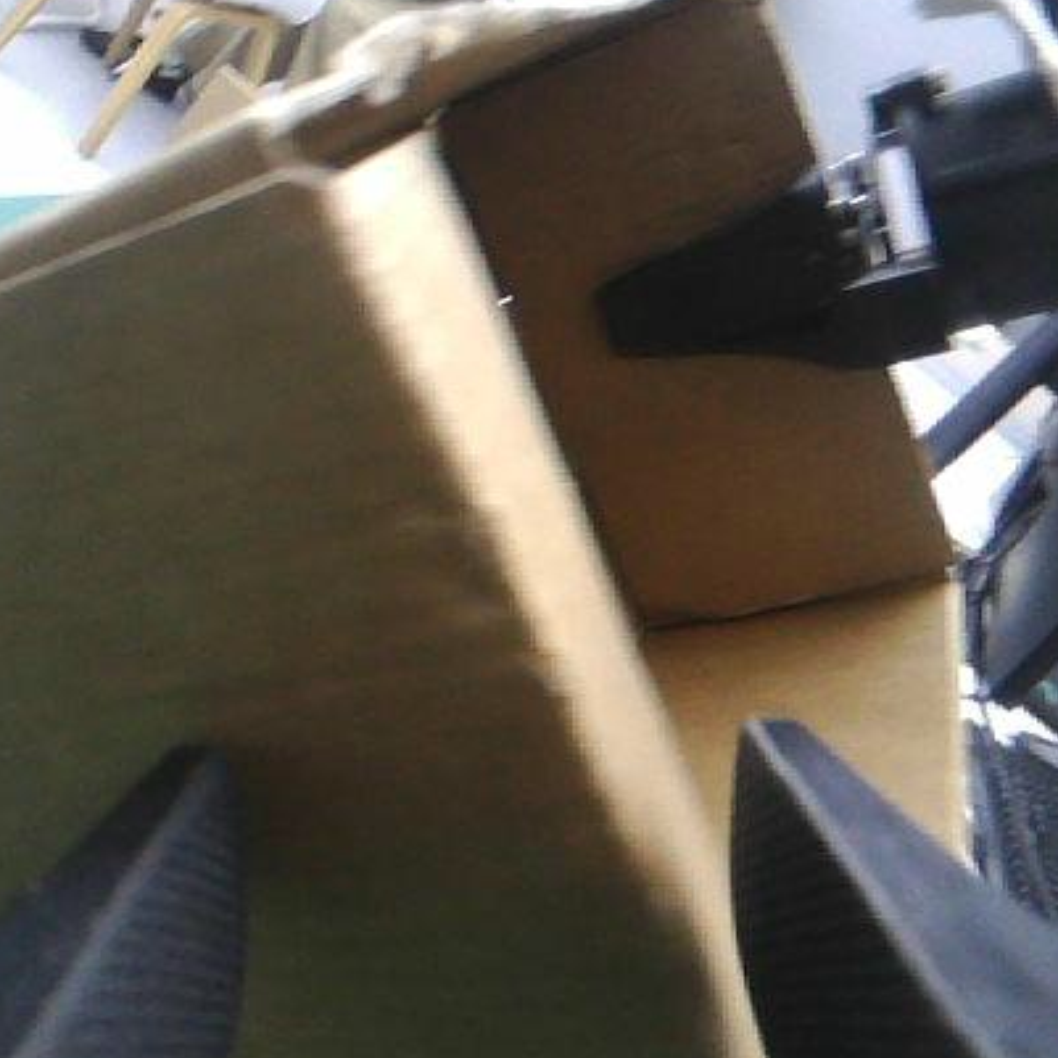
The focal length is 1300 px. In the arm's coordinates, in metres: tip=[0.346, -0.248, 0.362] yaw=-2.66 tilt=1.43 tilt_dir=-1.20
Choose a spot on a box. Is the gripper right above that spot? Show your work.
Box: at (265, 457)
Spot straight below the gripper: (343, 962)
Error right in the image ≈ -0.037 m
Error up in the image ≈ 0.006 m
Image right, in the arm's axes = (cos(yaw), sin(yaw)) = (cos(-2.66), sin(-2.66)) = (-0.886, -0.463)
Image up, in the arm's axes = (-sin(yaw), cos(yaw)) = (0.463, -0.886)
Move = error right × image right + error up × image up = -0.037 × (-0.886, -0.463) + 0.006 × (0.463, -0.886) = (0.036, 0.012) m
New position = tip + move = (0.346, -0.248) + (0.036, 0.012) = (0.382, -0.236) m
Length of the move = √(0.036² + 0.012²) = 0.038 m
Lined up (within 0.02 m)? 0.038 ≥ 0.02, so no
